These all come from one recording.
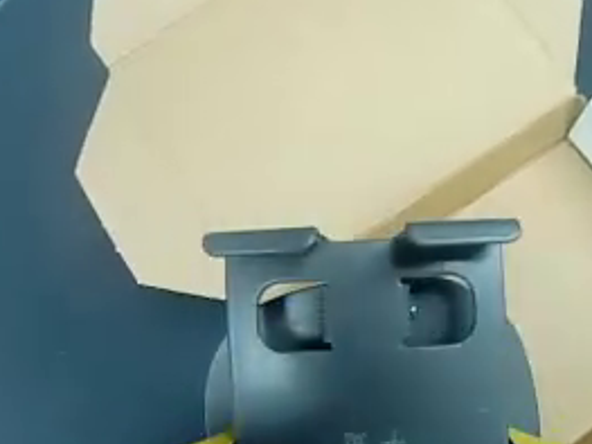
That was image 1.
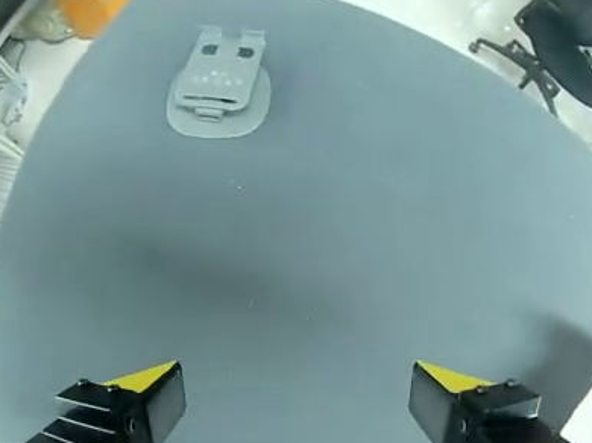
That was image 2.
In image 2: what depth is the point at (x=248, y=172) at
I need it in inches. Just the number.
9.3
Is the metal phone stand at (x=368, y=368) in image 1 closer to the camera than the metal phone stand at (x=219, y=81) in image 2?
yes
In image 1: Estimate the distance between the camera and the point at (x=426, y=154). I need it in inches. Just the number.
8.2
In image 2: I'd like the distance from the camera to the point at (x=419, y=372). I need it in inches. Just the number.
3.7
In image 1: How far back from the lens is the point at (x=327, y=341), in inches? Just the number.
4.0
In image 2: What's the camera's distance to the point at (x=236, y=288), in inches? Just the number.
8.4
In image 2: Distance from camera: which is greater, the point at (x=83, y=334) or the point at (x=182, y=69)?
point at (x=182, y=69)
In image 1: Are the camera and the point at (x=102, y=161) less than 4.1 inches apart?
no
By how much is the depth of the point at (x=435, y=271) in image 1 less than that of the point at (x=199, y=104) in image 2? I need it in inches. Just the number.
4.8
